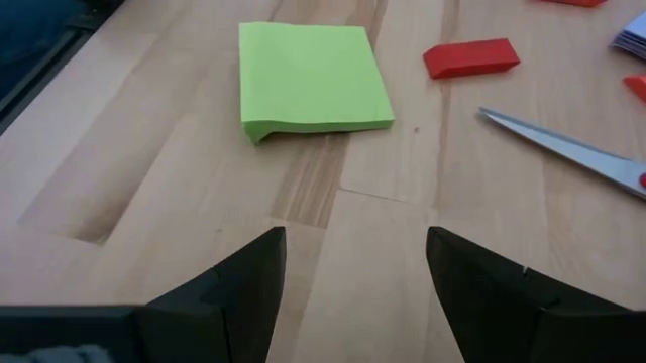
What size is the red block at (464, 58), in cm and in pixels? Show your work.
Actual size ≈ 5.0 cm
Endpoints: (426, 63), (516, 53)
Apparent size = √((516 − 426)² + (63 − 53)²) = 91 px
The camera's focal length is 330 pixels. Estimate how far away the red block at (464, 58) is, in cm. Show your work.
Distance = focal length × actual size ÷ apparent size = 330 × 5.0 ÷ 91 = 18.1 cm
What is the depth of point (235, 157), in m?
0.163
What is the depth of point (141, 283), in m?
0.134
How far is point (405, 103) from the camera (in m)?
0.177
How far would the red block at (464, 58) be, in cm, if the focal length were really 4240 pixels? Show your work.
Distance = focal length × actual size ÷ apparent size = 4240 × 5.0 ÷ 91 = 233.0 cm
